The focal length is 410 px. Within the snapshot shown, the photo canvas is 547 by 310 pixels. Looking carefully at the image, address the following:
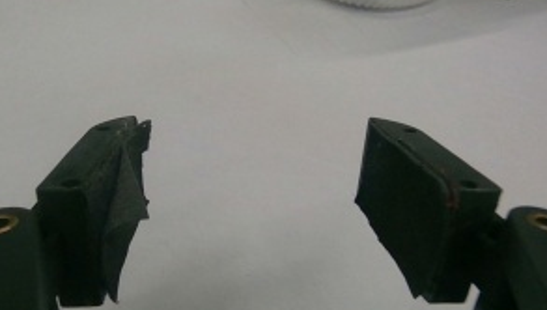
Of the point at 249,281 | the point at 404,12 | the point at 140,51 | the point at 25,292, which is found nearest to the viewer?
the point at 25,292

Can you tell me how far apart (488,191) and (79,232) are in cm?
7.8

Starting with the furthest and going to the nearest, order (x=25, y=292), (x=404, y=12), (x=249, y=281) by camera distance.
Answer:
(x=404, y=12), (x=249, y=281), (x=25, y=292)

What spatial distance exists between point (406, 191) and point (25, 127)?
17.0 centimetres

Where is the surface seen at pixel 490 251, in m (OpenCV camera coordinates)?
(0.040, 0.018, 0.079)

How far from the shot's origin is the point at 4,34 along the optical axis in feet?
0.745

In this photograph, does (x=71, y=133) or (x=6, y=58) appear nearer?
(x=71, y=133)

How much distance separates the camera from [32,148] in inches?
6.71

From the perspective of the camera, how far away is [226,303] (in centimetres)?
13.7

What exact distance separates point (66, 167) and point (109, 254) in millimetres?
21

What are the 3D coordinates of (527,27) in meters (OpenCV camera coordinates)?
(0.187, -0.094, 0.325)

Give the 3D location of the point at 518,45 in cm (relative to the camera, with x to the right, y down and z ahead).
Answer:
(16.8, -7.5, 30.2)

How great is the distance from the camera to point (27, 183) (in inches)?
6.17

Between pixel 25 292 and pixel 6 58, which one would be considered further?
pixel 6 58

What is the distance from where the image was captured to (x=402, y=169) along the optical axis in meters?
0.095

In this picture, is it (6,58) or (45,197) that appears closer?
(45,197)

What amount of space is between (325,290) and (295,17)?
0.663ft

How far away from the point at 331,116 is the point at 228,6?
0.126 meters

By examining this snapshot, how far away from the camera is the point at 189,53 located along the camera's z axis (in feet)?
0.788

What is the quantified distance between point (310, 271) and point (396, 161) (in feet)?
0.229

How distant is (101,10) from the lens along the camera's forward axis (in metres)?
0.261

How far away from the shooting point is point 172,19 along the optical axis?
264mm

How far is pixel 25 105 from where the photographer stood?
0.188m
